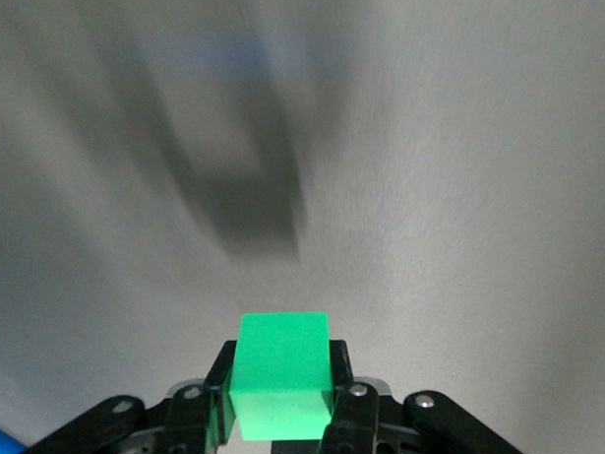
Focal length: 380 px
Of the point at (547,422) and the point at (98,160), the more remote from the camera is the point at (547,422).
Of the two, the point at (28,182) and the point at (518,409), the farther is the point at (518,409).
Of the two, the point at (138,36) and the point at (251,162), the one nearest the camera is the point at (138,36).
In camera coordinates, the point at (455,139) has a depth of 16 centimetres.
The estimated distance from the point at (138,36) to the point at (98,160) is 6 centimetres.
